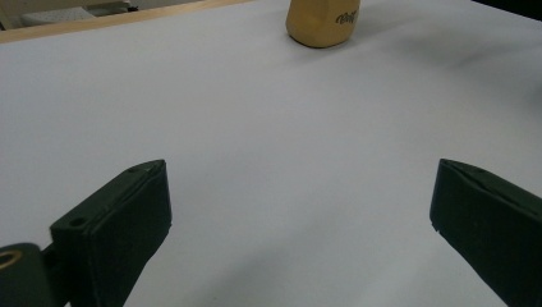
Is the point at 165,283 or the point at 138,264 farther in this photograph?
the point at 165,283

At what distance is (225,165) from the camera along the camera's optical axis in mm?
187

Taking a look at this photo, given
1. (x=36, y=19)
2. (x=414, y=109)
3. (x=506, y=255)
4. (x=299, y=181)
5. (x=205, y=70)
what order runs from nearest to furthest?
1. (x=506, y=255)
2. (x=299, y=181)
3. (x=414, y=109)
4. (x=205, y=70)
5. (x=36, y=19)

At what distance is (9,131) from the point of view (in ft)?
0.64

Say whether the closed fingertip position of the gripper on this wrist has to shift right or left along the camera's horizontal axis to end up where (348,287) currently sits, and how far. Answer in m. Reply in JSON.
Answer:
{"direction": "right", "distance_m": 0.028}

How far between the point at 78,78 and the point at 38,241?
163mm

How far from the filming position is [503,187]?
0.229 ft

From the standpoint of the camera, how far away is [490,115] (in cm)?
25.0

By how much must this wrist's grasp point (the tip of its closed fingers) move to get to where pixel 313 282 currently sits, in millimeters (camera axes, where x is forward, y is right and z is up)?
(24, 11, -56)

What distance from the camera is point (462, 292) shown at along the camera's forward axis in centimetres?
13.8

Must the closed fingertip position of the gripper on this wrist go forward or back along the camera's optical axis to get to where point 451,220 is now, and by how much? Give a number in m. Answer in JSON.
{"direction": "back", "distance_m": 0.032}

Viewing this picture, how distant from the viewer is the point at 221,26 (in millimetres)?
349

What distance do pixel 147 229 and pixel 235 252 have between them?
0.08 meters

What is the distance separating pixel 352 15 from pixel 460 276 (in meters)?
0.27

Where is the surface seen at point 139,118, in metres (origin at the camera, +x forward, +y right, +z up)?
(0.215, -0.102, 0.028)

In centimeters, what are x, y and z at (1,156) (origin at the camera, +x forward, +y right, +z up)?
(17.8, -17.4, -0.2)

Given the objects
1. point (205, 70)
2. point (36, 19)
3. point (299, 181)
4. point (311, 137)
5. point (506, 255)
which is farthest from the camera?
point (36, 19)

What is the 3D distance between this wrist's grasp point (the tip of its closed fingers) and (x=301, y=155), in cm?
8.6

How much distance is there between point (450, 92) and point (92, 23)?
1.477ft

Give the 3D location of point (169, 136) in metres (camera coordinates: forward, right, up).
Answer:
(0.204, -0.075, 0.013)

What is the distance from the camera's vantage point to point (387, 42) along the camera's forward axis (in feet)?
1.14

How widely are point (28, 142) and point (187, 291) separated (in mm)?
157

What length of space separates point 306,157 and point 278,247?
0.07 meters

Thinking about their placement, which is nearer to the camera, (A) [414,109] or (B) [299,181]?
(B) [299,181]

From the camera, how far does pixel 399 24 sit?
0.39 metres

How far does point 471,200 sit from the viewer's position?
0.07 m

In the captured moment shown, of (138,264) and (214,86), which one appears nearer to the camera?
(138,264)
